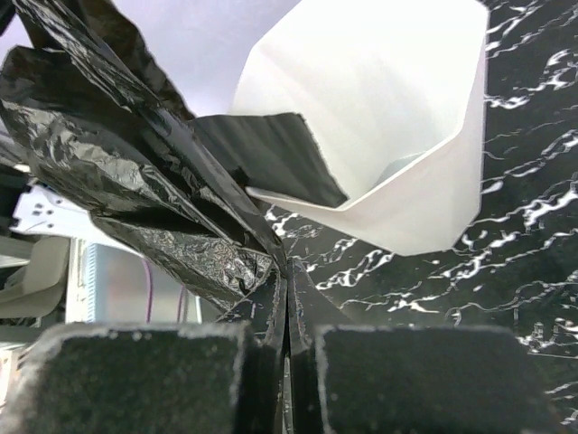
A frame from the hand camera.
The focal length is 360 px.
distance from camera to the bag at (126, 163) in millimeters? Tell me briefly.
142 mm or so.
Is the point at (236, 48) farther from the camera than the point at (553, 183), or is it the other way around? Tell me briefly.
It's the point at (236, 48).
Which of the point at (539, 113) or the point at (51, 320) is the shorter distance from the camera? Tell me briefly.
Going with the point at (539, 113).
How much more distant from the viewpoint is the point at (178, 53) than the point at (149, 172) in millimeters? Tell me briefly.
The point at (178, 53) sits 479 mm further back.
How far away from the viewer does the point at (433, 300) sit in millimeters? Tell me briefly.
About 460 mm.
